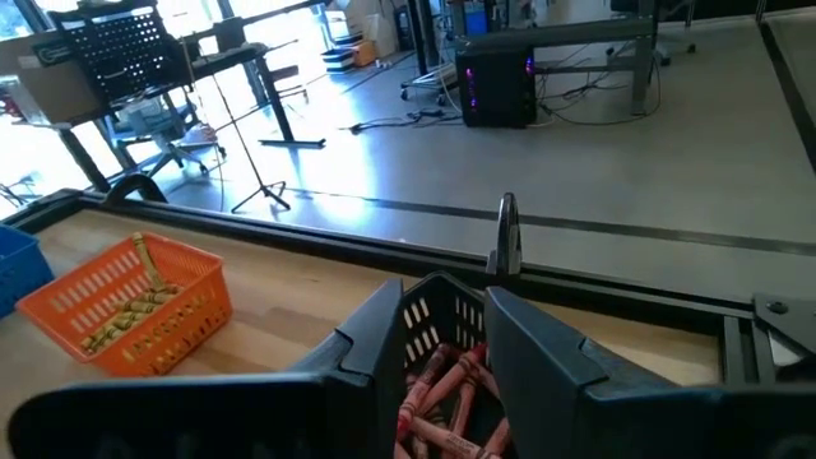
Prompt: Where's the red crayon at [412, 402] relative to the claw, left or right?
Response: left

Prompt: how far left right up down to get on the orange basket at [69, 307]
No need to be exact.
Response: left 13 in and down 5 in

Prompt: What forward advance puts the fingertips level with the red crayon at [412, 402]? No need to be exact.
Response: 3 in

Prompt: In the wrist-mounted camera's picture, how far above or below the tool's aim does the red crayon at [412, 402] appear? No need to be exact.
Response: down 4 in

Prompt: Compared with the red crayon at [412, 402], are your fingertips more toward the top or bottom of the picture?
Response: top

